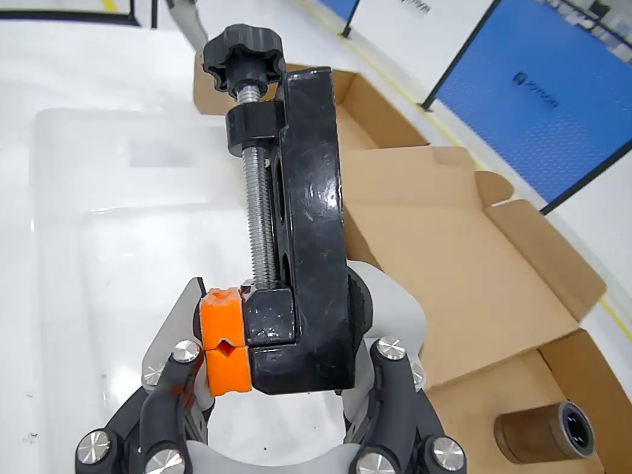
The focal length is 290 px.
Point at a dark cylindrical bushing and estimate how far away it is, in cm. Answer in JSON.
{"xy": [555, 432], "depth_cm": 24.3}
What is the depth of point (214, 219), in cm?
32.1
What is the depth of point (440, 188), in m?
0.407
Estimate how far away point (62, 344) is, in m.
0.218
